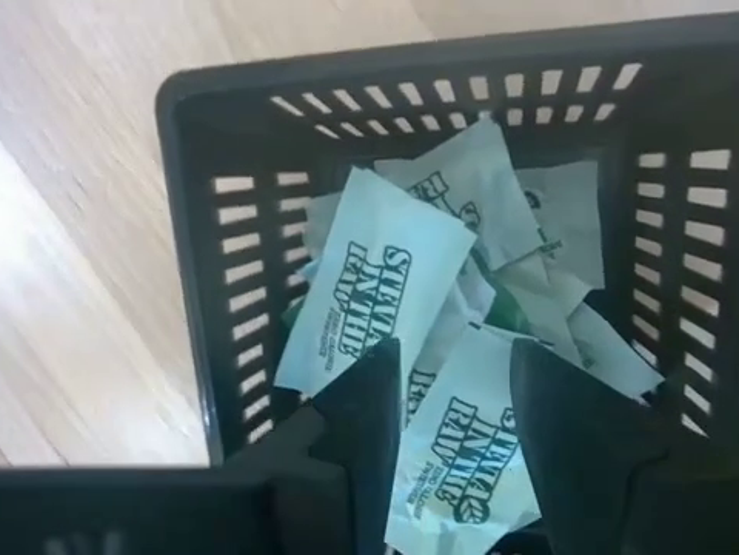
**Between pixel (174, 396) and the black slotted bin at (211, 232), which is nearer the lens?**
black slotted bin at (211, 232)

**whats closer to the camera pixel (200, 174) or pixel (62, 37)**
pixel (200, 174)

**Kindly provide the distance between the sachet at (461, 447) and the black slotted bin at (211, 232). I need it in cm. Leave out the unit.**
8

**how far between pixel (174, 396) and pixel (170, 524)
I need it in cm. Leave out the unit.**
16

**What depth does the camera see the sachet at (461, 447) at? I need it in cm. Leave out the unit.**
12

